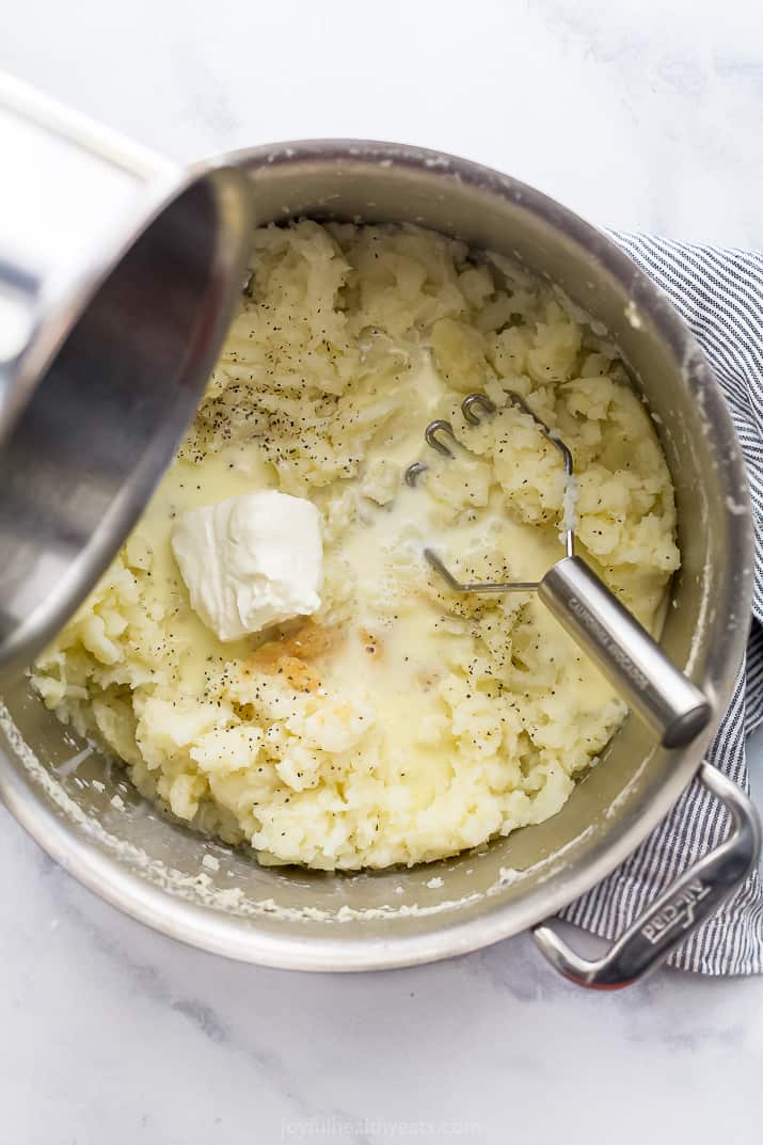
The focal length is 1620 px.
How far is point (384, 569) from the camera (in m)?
0.600
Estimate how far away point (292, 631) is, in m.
0.602
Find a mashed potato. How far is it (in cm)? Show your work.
Position in the image: (385, 625)
Edge pixels: (261, 859), (504, 264)
Apparent span = √((504 - 261)² + (859 - 264)²) = 643 px
Physical span ≈ 23.4 cm
Depth = focal length · physical span / apparent span = 1620 · 23.4 / 643 = 59.0 cm
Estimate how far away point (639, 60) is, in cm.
62.1
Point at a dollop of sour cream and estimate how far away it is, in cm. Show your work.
Position in the image: (251, 561)
Edge pixels: (184, 579), (321, 540)
Apparent span = √((321 - 184)² + (579 - 540)²) = 142 px
Physical span ≈ 5.1 cm
Depth = focal length · physical span / apparent span = 1620 · 5.1 / 142 = 58.2 cm
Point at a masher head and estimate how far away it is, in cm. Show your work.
Position in the image: (446, 450)
Edge pixels: (480, 395), (494, 590)
Apparent span = √((494 - 480)² + (590 - 395)²) = 196 px
Physical span ≈ 7.2 cm
Depth = focal length · physical span / apparent span = 1620 · 7.2 / 196 = 59.5 cm
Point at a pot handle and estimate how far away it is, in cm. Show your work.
Position in the image: (670, 903)
Edge pixels: (578, 985), (758, 817)
Apparent span = √((758 - 578)² + (985 - 817)²) = 246 px
Physical span ≈ 7.7 cm
Depth = focal length · physical span / apparent span = 1620 · 7.7 / 246 = 50.7 cm
